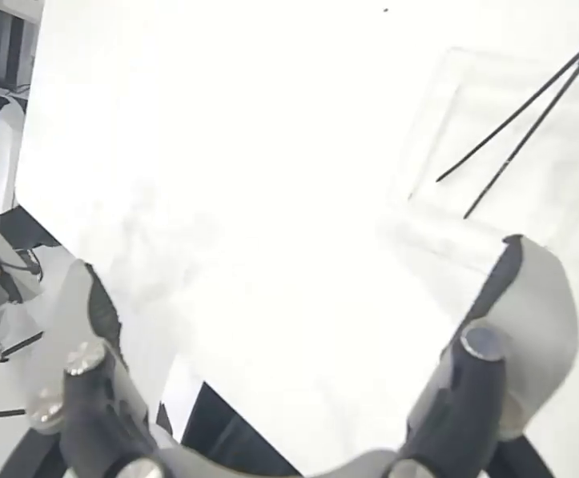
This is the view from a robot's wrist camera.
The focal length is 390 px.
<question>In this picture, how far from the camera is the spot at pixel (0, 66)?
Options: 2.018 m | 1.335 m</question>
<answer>2.018 m</answer>
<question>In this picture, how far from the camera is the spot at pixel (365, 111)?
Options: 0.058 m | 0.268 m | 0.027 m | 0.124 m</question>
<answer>0.268 m</answer>
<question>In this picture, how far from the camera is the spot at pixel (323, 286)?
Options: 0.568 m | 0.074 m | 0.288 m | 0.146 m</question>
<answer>0.288 m</answer>
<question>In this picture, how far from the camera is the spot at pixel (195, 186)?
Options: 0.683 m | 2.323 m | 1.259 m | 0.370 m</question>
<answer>0.370 m</answer>
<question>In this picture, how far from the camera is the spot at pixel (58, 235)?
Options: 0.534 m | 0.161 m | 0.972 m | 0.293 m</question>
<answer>0.534 m</answer>
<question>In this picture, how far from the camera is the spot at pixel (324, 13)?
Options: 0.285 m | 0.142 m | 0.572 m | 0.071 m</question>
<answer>0.285 m</answer>
